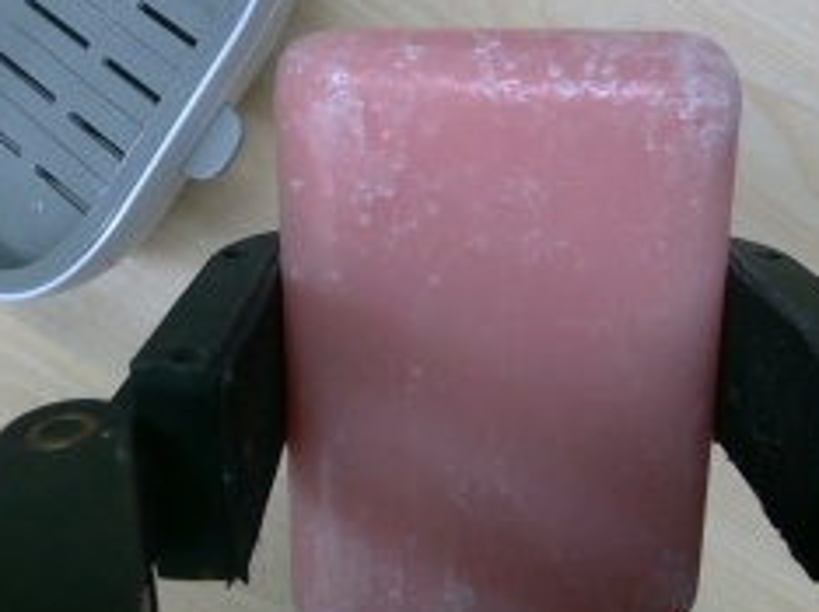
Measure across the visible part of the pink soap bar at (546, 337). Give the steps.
Real size ≈ 4.7 cm
Edges: (288, 337), (715, 337)
Size in pixels = 715 - 288 = 427 px
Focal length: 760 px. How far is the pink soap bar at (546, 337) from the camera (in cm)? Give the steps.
Depth = focal length · real size / size in pixels = 760 · 4.7 / 427 = 8.4 cm
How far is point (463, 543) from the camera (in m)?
0.084
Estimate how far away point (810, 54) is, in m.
0.216
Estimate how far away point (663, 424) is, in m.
0.082
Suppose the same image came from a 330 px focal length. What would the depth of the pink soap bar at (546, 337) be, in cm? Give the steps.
Depth = focal length · real size / size in pixels = 330 · 4.7 / 427 = 3.6 cm
